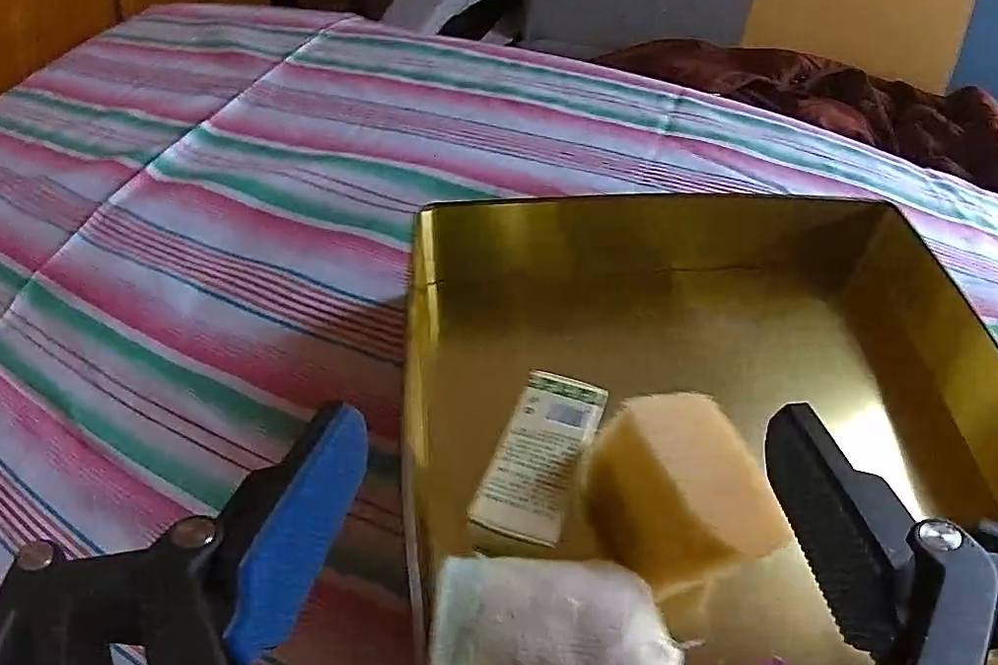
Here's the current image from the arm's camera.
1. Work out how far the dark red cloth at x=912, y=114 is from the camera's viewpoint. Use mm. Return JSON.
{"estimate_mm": 793}
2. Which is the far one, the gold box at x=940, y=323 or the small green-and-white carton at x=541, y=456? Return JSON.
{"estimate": "gold box"}
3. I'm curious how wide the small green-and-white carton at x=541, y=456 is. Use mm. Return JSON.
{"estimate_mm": 30}
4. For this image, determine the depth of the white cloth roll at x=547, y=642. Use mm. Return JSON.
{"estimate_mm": 148}
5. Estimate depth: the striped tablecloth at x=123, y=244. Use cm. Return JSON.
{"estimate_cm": 30}
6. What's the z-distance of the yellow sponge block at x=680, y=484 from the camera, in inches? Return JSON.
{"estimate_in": 7}
